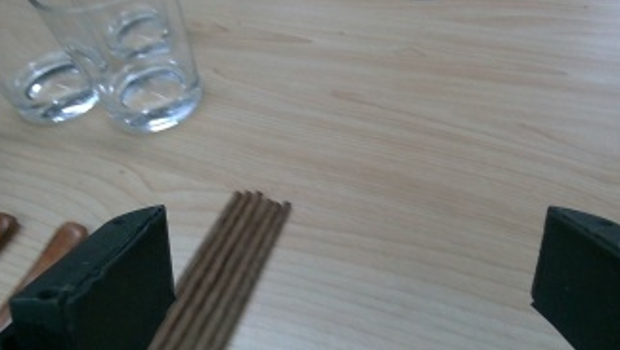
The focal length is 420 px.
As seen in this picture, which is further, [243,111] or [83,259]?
[243,111]

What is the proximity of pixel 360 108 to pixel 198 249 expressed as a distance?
13.3 centimetres

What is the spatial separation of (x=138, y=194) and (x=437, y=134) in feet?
0.574

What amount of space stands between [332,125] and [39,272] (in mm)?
175

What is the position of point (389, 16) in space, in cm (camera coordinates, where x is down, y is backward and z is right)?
(-12.5, -33.3, 6.2)

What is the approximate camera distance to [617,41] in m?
0.289

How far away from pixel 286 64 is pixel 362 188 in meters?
0.126

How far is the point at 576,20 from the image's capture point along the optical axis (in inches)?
12.17

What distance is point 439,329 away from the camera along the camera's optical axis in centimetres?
17.2

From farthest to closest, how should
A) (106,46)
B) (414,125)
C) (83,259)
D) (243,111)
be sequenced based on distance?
(243,111)
(414,125)
(106,46)
(83,259)

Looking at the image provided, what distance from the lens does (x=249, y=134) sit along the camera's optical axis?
0.848ft

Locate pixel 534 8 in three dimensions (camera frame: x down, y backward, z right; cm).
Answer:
(-12.8, -32.3, 17.3)

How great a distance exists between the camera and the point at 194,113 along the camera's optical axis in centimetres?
27.6

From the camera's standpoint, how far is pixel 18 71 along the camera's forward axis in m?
0.256

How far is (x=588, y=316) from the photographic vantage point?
3.05 inches

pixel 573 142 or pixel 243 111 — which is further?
pixel 243 111

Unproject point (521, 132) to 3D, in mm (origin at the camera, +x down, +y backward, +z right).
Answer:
(-24, -241, 123)

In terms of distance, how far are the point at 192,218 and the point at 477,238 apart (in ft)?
0.476

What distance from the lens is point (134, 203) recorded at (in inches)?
9.08

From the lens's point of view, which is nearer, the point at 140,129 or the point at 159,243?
the point at 159,243

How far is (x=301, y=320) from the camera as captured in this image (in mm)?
179

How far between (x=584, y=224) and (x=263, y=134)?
19.9 cm

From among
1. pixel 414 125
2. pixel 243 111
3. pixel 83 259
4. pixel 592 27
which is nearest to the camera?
pixel 83 259
